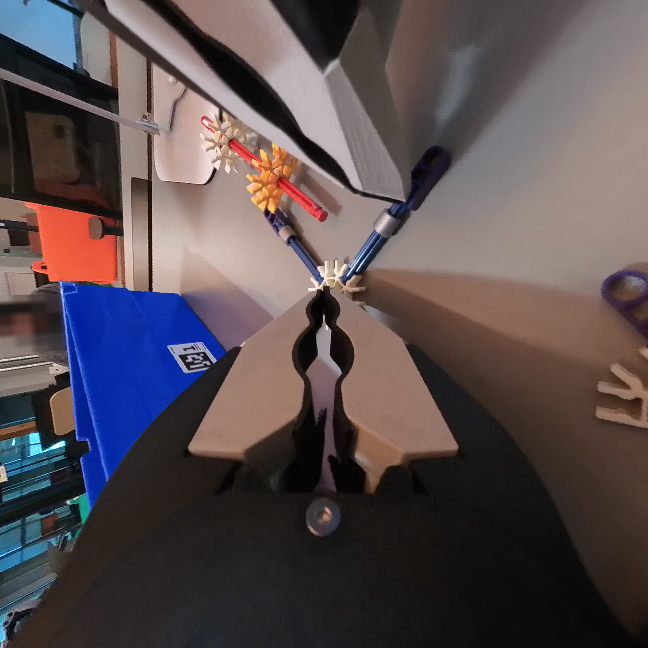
which nearer the surface at 502,399 or the blue corrugated bin located at 129,353 ... surface at 502,399
viewer distance to the surface at 473,18 (inches) ... 3.8
relative depth the surface at 538,407 wrt the surface at 222,425 (inches) ... 1.0
closest between the surface at 98,375 and the surface at 127,275 ... surface at 98,375
